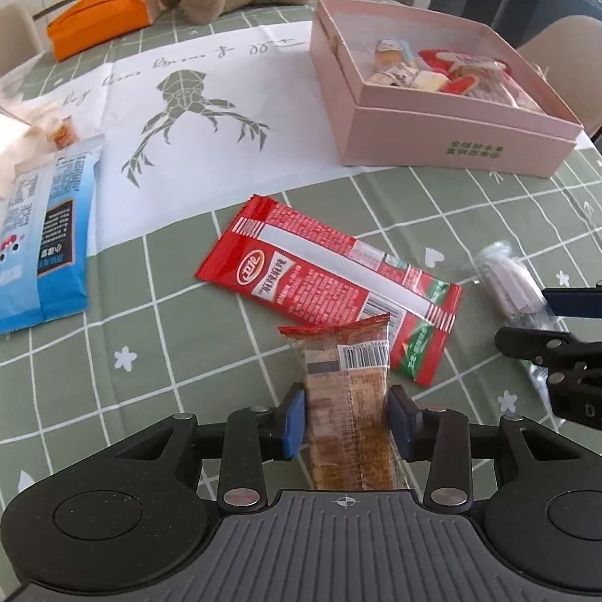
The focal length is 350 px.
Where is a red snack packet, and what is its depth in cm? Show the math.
Location: (316, 274)
Opposite edges: (225, 232), (447, 338)
Size in pixels = sqrt((447 - 225)**2 + (338 - 232)**2) = 246 px
Physical size ~ 14.2 cm
Depth = focal length * physical size / size in pixels = 350 * 14.2 / 246 = 20.2 cm
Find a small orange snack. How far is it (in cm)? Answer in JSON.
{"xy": [344, 359], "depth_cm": 14.7}
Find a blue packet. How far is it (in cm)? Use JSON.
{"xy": [65, 191], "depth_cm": 17.5}
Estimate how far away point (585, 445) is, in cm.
18.0
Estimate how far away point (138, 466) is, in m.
0.063
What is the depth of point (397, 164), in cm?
24.1
